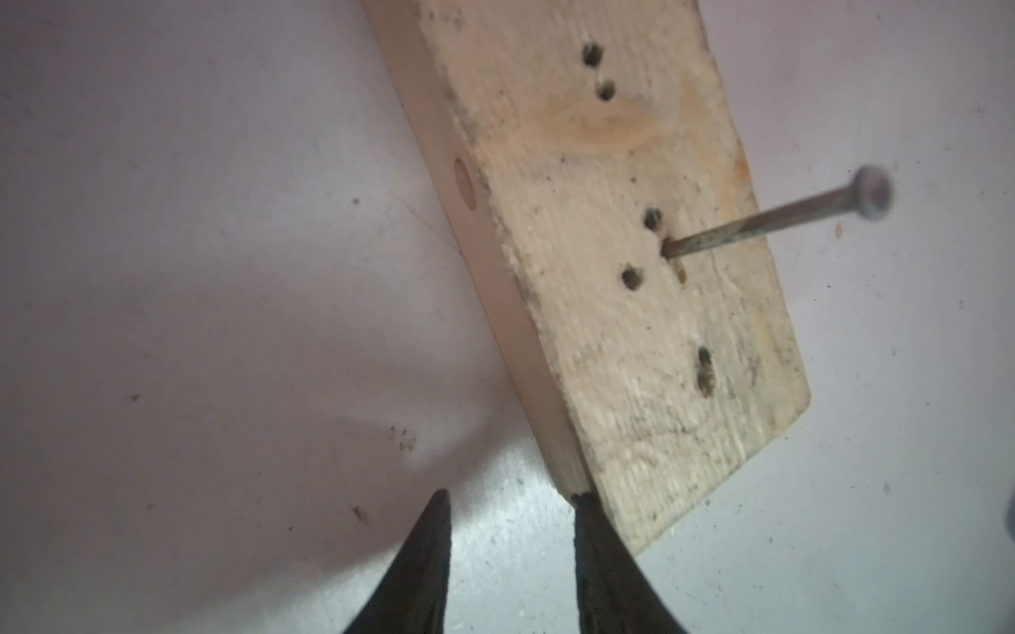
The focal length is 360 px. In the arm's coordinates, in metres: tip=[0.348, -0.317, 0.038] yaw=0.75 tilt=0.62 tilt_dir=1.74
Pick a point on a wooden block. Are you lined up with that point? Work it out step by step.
Wooden block: pixel (565, 100)
Where the gripper would land, going straight down: (482, 476)
Gap right in the image ≈ 0.009 m
Gap up in the image ≈ 0.097 m
Image right, in the arm's axes = (cos(yaw), sin(yaw)) = (cos(0.75), sin(0.75)) = (0.732, 0.682)
Image up, in the arm's axes = (-sin(yaw), cos(yaw)) = (-0.682, 0.732)
Move = gap right × image right + gap up × image up = 0.009 × (0.732, 0.682) + 0.097 × (-0.682, 0.732) = (-0.060, 0.077) m
New position = tip + move = (0.348, -0.317) + (-0.060, 0.077) = (0.288, -0.240) m
Distance to move = √((-0.060)² + 0.077²) = 0.098 m
Lined up (within 0.02 m)? 0.098 ≥ 0.02, so no
